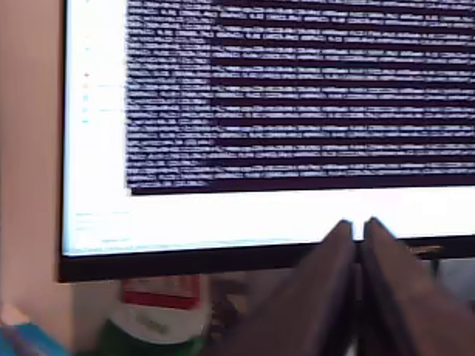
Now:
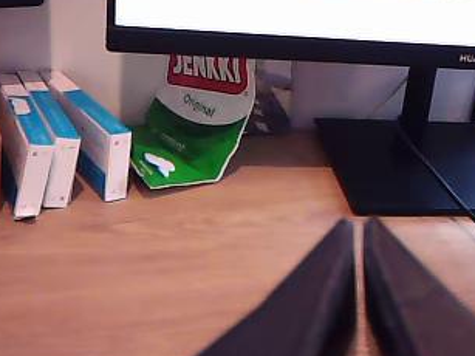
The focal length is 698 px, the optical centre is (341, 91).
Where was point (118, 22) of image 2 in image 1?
[67, 252]
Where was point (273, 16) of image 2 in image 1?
[220, 228]
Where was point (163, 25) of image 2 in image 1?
[112, 250]
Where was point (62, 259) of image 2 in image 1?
out of view
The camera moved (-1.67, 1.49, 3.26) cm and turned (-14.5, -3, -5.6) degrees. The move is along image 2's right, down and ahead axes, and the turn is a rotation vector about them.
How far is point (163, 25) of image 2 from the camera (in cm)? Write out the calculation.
Match in image 1: (112, 250)
Lens distortion: small
Without the rotation = (112, 250) rotated by (14.5, 3, 5.6) degrees = (151, 49)
Shift in y = 49 − 25 = 24 px
Pixels from centre = 49 − 91 = -42 px
Depth = (focal length × move down − pixels from centre × move ahead) ÷ shift = (698 × 1.49 − (-42) × 3.26) ÷ 24 = (1040.02 − (-136.92)) ÷ 24 = 1176.94 ÷ 24 = 49.0 cm
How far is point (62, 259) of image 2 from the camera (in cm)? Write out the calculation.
Match in image 1: out of view, so can't triangulate
Depth ≈ 43.0 cm
